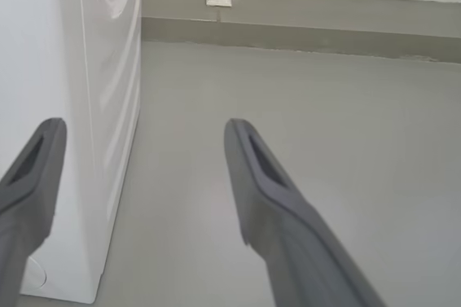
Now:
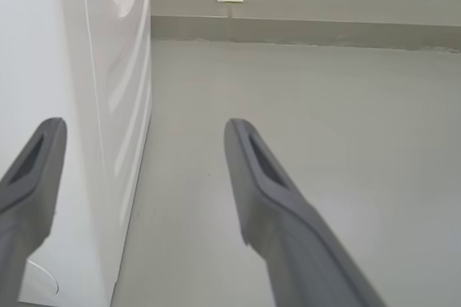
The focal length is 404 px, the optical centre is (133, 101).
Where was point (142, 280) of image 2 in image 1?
[128, 273]
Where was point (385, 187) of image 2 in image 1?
[362, 188]
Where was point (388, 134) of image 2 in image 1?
[366, 138]
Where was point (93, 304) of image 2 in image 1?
[79, 295]
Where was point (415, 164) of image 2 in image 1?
[391, 166]
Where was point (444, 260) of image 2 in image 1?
[414, 258]
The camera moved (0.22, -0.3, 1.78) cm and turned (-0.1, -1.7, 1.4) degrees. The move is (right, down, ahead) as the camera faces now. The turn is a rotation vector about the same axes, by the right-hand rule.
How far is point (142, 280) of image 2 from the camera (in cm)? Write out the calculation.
In image 1: (128, 273)
Lens distortion: small
Corrected for the turn = (128, 273) rotated by (0.1, 1.7, -1.4) degrees = (144, 272)
Shift in y = 272 - 280 = -8 px, too small to triangulate
Depth by eye: about 49.4 cm
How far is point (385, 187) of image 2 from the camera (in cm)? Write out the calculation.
In image 1: (362, 188)
Lens distortion: small
Corrected for the turn = (362, 188) rotated by (0.1, 1.7, -1.4) degrees = (380, 183)
Shift in x = 380 - 385 = -5 px, too small to triangulate
Depth by eye: about 59.1 cm
